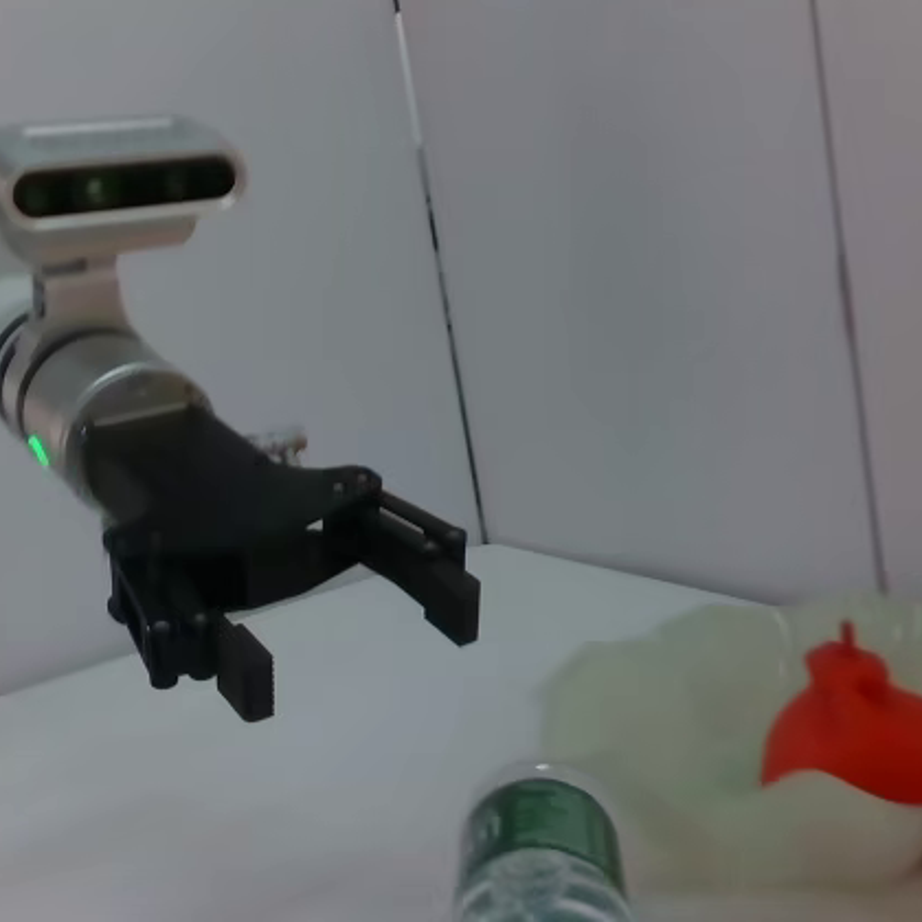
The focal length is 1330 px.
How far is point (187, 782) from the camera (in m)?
0.709
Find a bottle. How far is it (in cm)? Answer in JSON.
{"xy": [543, 857], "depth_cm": 43.6}
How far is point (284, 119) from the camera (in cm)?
100.2
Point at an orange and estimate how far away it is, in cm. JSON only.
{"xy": [837, 729], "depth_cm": 50.8}
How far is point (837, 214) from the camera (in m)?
0.731
